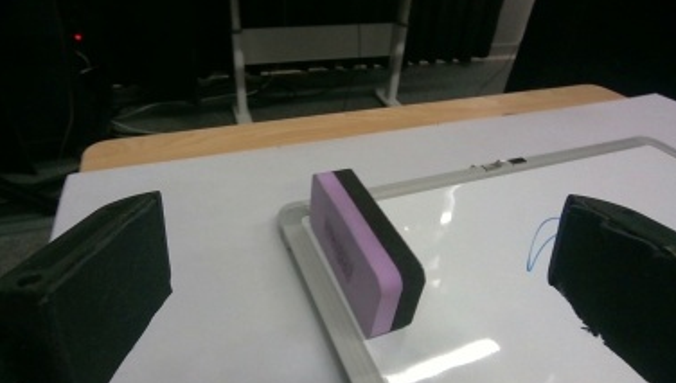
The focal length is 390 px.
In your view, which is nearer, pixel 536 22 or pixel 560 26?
pixel 560 26

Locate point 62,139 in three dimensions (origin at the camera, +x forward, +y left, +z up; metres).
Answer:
(1.244, 0.919, 0.174)

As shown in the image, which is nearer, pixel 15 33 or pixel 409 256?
pixel 409 256

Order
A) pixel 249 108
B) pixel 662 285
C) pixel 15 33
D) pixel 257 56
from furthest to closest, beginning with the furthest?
pixel 249 108
pixel 257 56
pixel 15 33
pixel 662 285

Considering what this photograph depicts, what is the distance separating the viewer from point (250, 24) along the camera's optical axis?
5.359 feet

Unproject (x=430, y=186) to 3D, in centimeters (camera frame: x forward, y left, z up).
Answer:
(35.4, -8.2, 0.5)

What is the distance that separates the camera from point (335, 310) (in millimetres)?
238

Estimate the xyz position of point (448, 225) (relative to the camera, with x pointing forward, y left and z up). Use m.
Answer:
(0.313, -0.087, -0.027)

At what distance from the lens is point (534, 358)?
227mm

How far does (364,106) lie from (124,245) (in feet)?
6.29

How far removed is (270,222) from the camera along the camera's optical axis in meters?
0.31

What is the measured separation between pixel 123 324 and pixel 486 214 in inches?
12.05

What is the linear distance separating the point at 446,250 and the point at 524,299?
0.192ft

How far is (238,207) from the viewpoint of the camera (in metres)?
0.32

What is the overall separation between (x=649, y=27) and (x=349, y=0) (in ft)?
3.77

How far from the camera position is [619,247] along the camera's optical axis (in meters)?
0.07

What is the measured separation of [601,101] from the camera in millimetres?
623

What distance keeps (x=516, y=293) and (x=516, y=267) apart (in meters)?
0.03

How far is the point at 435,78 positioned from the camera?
2372mm

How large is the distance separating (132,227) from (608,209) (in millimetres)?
95

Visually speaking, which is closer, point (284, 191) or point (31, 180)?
point (284, 191)

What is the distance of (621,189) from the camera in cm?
37.7

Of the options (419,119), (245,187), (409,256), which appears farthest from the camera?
(419,119)
